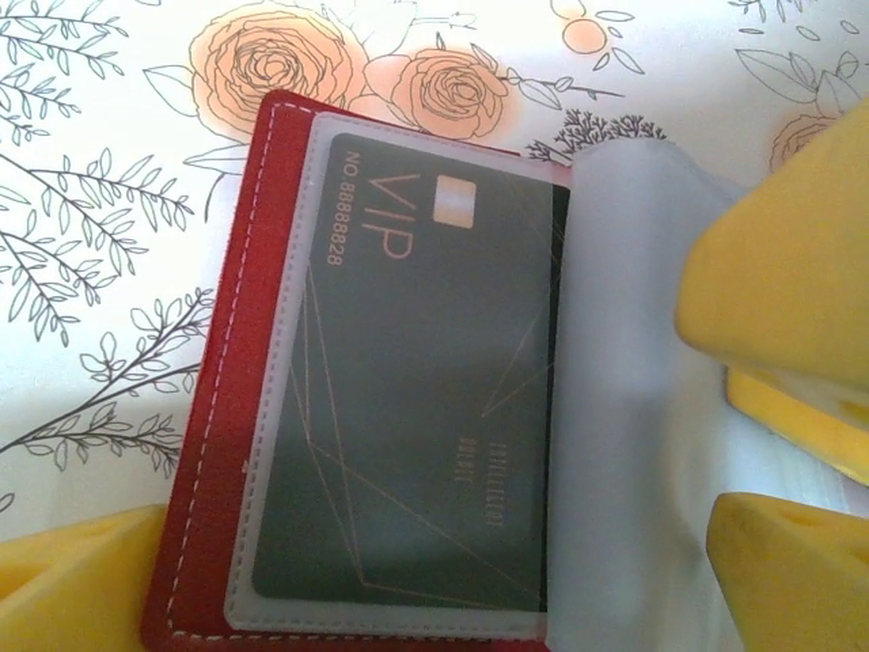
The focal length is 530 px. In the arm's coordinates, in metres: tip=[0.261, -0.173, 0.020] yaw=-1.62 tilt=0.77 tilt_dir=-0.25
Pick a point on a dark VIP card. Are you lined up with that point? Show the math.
Dark VIP card: at (405, 499)
Going straight down, the gripper lands at: (447, 519)
Gap right in the picture ≈ -0.008 m
Gap up in the picture ≈ 0.004 m
Picture right, in the arm's axes = (cos(yaw), sin(yaw)) = (cos(-1.62), sin(-1.62)) = (-0.049, -0.999)
Picture up, in the arm's axes = (-sin(yaw), cos(yaw)) = (0.999, -0.049)
Move = gap right * picture right + gap up * picture up = -0.008 * (-0.049, -0.999) + 0.004 * (0.999, -0.049) = (0.004, 0.008) m
Target = tip + move = (0.261, -0.173) + (0.004, 0.008) = (0.265, -0.165) m
Distance to move = sqrt(0.004^2 + 0.008^2) = 0.009 m
Lined up (within 0.02 m)? 0.009 < 0.02, so yes
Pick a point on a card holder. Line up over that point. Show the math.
Card holder: at (197, 610)
Going straight down, the gripper lands at: (447, 519)
Gap right in the picture ≈ -0.041 m
Gap up in the picture ≈ -0.014 m
Picture right, in the arm's axes = (cos(yaw), sin(yaw)) = (cos(-1.62), sin(-1.62)) = (-0.049, -0.999)
Picture up, in the arm's axes = (-sin(yaw), cos(yaw)) = (0.999, -0.049)
Move = gap right * picture right + gap up * picture up = -0.041 * (-0.049, -0.999) + (-0.014) * (0.999, -0.049) = (-0.012, 0.042) m
Target = tip + move = (0.261, -0.173) + (-0.012, 0.042) = (0.249, -0.131) m
Distance to move = sqrt((-0.012)^2 + 0.042^2) = 0.044 m
Already lined up (within 0.02 m)? 0.044 >= 0.02, so no
